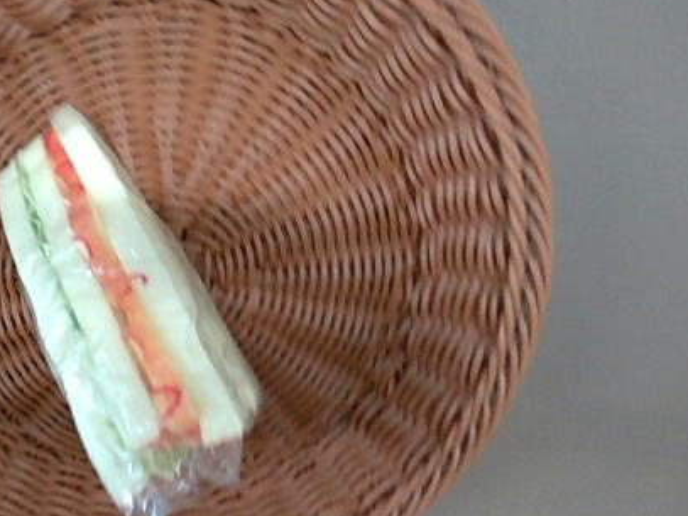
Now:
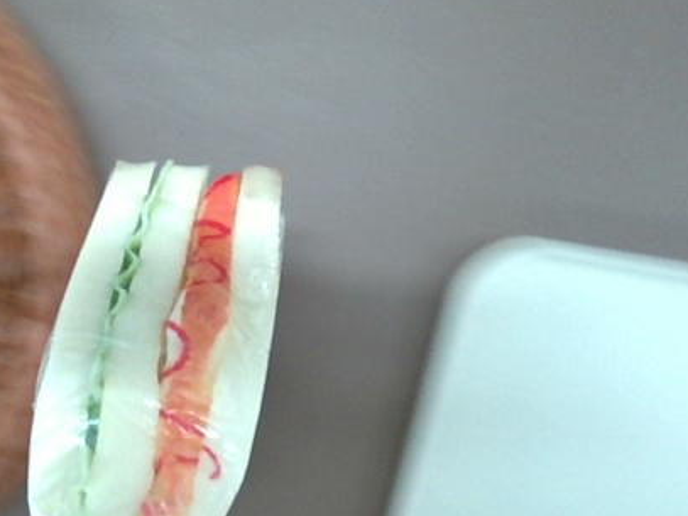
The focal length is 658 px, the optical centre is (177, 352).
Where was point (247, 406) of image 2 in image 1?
moved
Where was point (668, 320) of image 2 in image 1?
out of view
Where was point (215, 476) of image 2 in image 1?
moved
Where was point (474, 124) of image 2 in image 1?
out of view
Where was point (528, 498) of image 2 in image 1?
out of view
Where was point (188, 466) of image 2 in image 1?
moved
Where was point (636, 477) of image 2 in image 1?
out of view
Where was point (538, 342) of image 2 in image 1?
out of view
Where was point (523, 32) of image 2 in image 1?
out of view
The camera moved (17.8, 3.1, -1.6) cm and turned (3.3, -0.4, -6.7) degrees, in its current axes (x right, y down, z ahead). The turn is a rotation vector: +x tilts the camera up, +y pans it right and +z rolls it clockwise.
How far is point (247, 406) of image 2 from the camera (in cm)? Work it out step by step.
Match in image 1: it moved, so can't triangulate
Estimated depth ≈ 14.0 cm
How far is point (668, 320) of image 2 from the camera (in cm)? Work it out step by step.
Match in image 1: out of view, so can't triangulate
Estimated depth ≈ 30.3 cm
